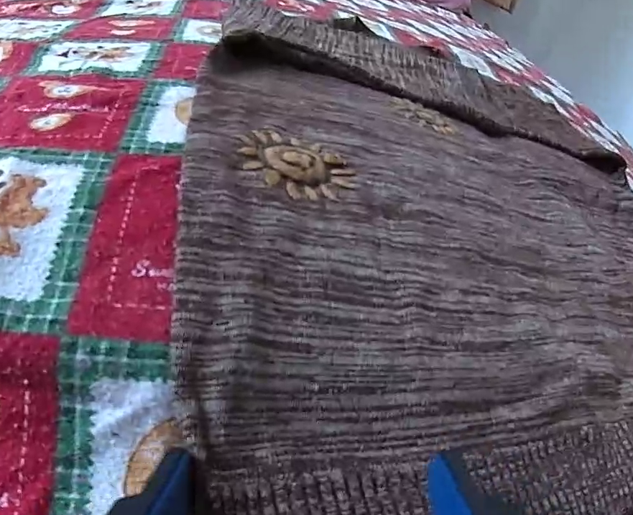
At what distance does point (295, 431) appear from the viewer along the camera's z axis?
11.3 cm

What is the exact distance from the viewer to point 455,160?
26.2 cm

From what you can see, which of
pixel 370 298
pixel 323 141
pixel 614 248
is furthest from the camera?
pixel 614 248

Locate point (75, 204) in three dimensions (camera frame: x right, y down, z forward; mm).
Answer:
(-88, -23, 145)

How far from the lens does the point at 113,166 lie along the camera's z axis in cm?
16.6

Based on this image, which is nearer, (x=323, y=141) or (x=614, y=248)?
(x=323, y=141)

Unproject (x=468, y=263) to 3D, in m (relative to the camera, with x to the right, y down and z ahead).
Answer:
(0.067, 0.001, 0.185)

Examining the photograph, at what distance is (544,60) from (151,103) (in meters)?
2.539

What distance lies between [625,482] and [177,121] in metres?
0.264

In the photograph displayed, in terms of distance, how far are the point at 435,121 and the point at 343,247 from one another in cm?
18.7

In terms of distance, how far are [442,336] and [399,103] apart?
0.705 ft

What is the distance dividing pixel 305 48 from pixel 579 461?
1.015ft

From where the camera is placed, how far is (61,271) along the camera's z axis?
0.409 feet

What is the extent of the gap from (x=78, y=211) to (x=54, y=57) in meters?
0.185

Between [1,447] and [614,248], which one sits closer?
[1,447]

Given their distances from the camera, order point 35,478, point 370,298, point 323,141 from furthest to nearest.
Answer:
point 323,141 → point 370,298 → point 35,478

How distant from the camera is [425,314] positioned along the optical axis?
15.5 cm

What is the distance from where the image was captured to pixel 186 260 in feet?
0.452

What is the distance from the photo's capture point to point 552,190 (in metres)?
0.282

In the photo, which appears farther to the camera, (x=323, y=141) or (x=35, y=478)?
(x=323, y=141)

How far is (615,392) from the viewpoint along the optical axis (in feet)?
0.540

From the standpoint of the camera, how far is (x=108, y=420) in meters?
0.103

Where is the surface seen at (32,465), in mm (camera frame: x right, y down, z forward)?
(-77, 52, 89)
